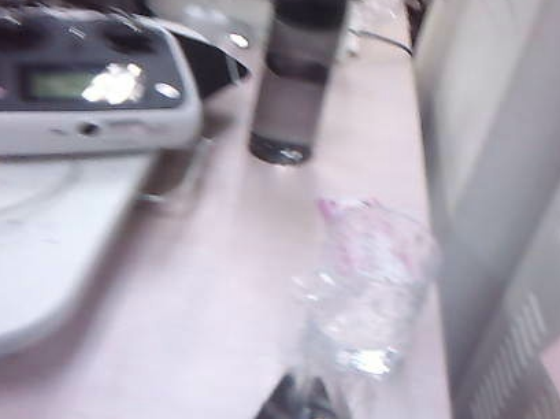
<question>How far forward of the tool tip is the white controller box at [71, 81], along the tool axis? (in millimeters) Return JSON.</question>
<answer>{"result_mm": 358}</answer>
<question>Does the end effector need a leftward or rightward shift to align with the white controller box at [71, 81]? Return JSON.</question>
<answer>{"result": "left"}</answer>
